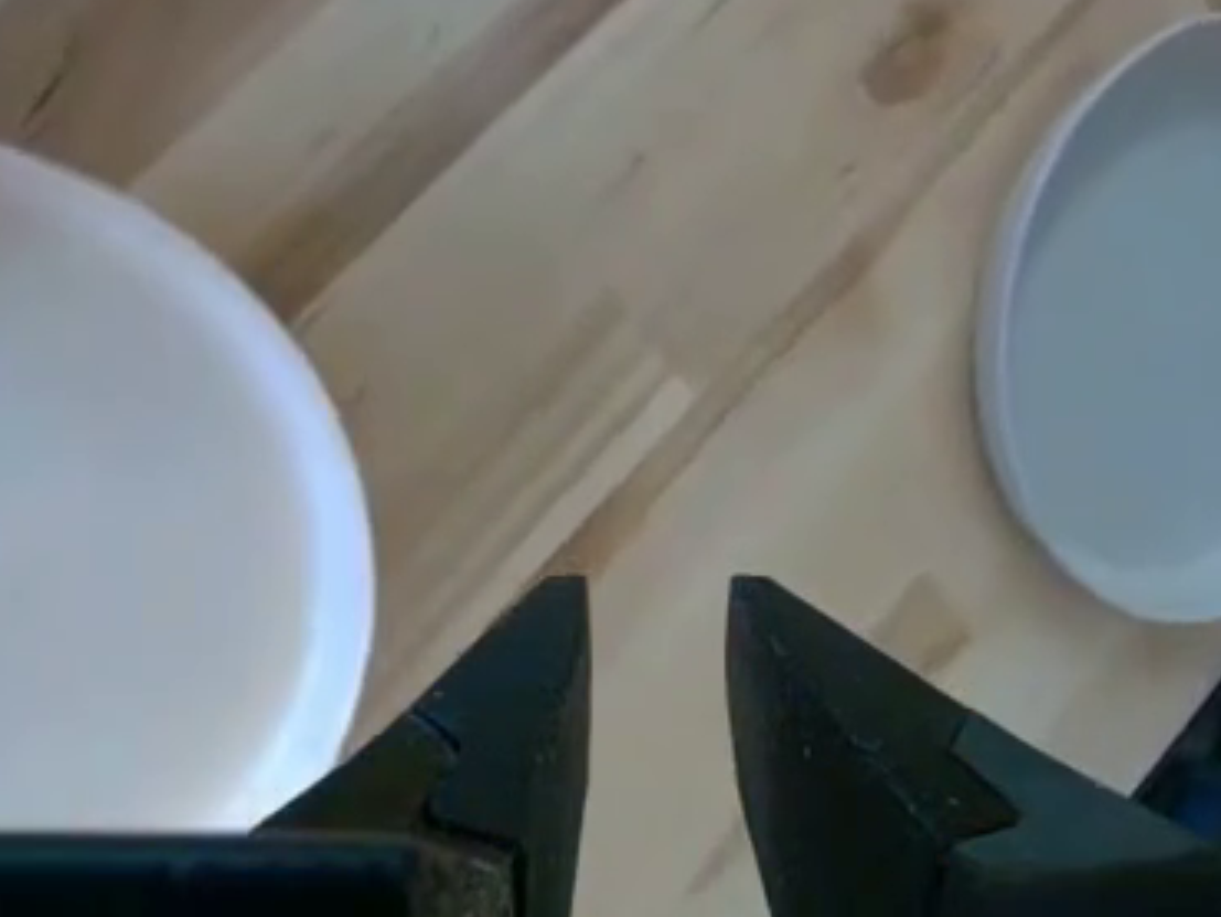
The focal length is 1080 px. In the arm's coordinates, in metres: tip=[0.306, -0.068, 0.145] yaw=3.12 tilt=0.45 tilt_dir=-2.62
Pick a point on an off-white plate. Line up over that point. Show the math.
Off-white plate: pixel (1209, 286)
Spot straight below the gripper: (362, 448)
Offset right in the image ≈ 0.275 m
Offset up in the image ≈ 0.040 m
Image right, in the arm's axes = (cos(yaw), sin(yaw)) = (cos(3.12), sin(3.12)) = (-1.000, 0.022)
Image up, in the arm's axes = (-sin(yaw), cos(yaw)) = (-0.022, -1.000)
Move = offset right × image right + offset up × image up = 0.275 × (-1.000, 0.022) + 0.040 × (-0.022, -1.000) = (-0.276, -0.034) m
Target = tip + move = (0.306, -0.068) + (-0.276, -0.034) = (0.030, -0.102) m
Length of the move = √((-0.276)² + (-0.034)²) = 0.278 m
Lined up already (within 0.02 m)? 0.278 ≥ 0.02, so no
